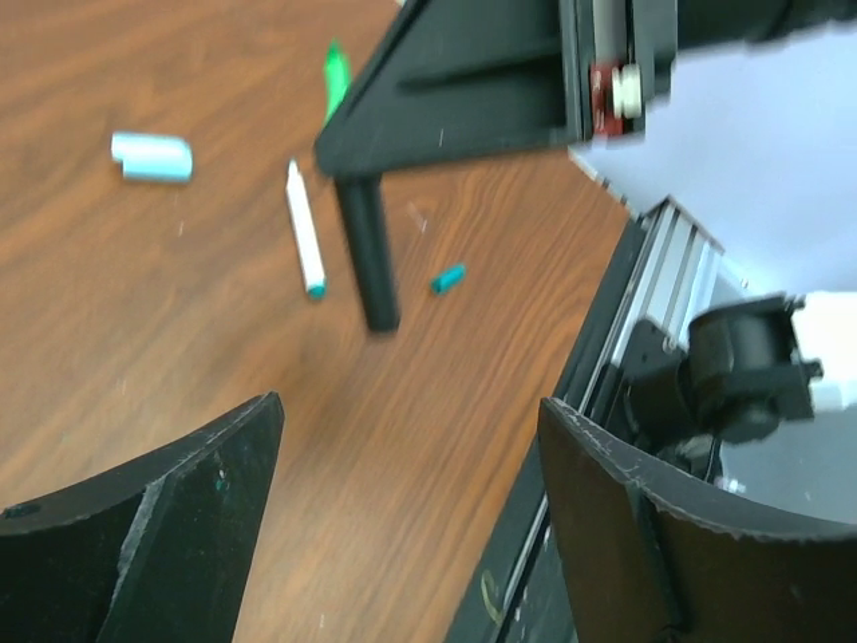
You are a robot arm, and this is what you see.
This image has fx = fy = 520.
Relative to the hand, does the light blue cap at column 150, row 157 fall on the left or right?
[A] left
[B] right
A
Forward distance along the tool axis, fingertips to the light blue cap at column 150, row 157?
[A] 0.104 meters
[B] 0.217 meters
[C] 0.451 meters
B
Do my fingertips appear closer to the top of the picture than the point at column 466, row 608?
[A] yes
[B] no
A
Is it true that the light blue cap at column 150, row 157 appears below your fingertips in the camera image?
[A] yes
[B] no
B
